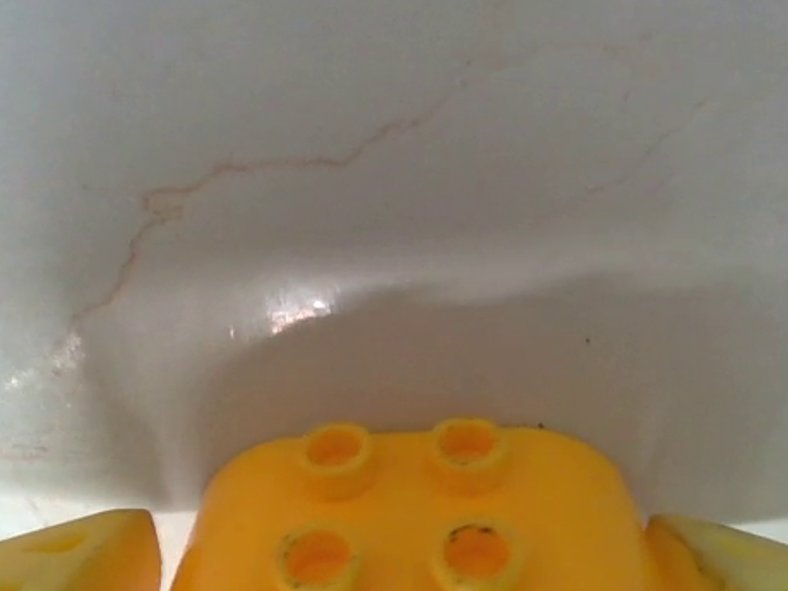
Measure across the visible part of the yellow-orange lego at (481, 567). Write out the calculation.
Physical span ≈ 5.4 cm
Edge pixels: (180, 567), (655, 567)
Span in pixels = 655 − 180 = 475 px
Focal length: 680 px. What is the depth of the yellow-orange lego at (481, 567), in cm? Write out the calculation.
Distance from the camera = focal length × physical span / span in pixels = 680 × 5.4 / 475 = 7.7 cm
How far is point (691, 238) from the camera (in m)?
0.075
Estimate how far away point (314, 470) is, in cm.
7.9
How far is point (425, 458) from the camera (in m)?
0.084
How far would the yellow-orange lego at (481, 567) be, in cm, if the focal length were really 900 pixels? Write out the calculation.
Distance from the camera = focal length × physical span / span in pixels = 900 × 5.4 / 475 = 10.2 cm
